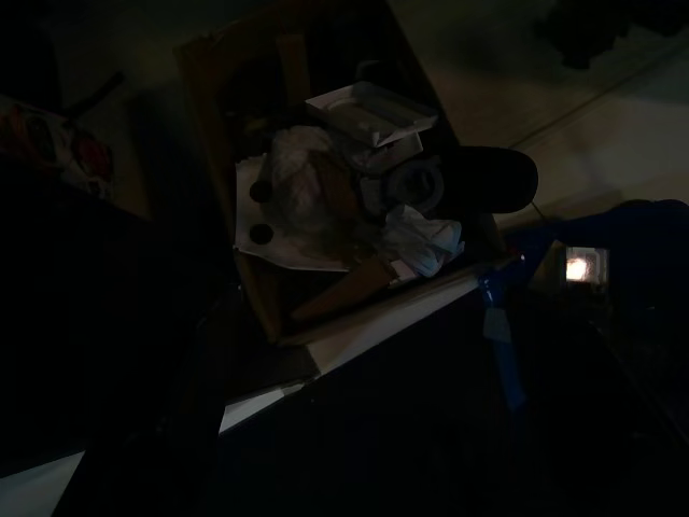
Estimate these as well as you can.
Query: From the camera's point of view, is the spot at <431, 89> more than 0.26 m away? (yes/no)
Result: yes
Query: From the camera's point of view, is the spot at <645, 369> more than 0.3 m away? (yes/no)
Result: yes
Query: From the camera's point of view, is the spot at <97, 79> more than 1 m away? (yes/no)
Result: no
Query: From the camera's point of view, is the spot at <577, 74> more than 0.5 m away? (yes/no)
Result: yes
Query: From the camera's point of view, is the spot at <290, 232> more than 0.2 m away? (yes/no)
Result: yes
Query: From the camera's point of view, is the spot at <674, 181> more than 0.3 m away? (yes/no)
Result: yes
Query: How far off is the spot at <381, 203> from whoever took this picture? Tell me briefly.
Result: Somewhere near 0.483 m.
